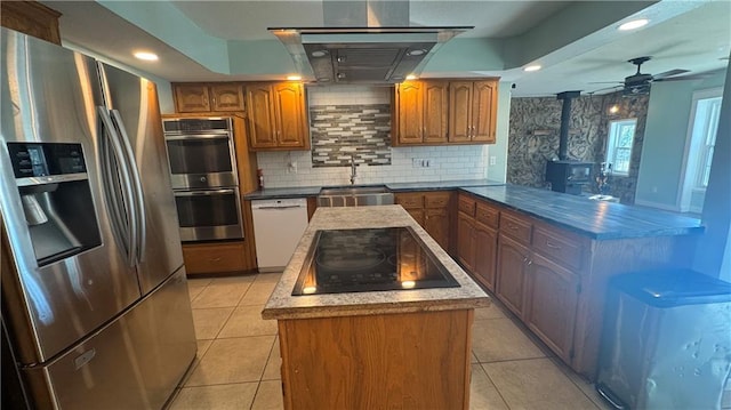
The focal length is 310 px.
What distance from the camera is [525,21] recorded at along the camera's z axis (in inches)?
113

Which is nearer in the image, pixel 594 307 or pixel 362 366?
pixel 362 366

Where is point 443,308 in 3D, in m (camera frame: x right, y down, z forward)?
(0.25, 0.34, 1.01)

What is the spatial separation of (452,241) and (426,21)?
230cm

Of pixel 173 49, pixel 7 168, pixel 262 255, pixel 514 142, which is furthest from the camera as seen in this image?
pixel 514 142

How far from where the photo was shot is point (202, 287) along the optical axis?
3301mm

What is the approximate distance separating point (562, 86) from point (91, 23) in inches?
252

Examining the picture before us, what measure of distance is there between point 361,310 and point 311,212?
262cm

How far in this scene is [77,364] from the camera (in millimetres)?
1188

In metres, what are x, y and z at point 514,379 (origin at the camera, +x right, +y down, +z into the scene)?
(0.90, 1.06, 1.88)

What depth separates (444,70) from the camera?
133 inches

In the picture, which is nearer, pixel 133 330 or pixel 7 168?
pixel 7 168

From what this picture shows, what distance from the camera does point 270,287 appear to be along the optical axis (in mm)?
3252

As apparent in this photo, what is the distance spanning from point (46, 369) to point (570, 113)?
8417mm

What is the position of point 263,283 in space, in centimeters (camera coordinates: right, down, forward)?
(-110, 85, 335)

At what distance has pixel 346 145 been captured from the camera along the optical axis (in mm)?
4004

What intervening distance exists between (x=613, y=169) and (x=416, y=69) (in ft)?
24.8

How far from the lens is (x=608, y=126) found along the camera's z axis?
6.97 meters

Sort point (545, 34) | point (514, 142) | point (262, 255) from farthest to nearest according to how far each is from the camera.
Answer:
1. point (514, 142)
2. point (262, 255)
3. point (545, 34)

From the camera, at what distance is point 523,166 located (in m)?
7.16

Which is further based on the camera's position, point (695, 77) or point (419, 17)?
point (695, 77)

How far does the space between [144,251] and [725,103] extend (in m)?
3.06

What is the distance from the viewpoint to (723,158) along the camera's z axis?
1.63m
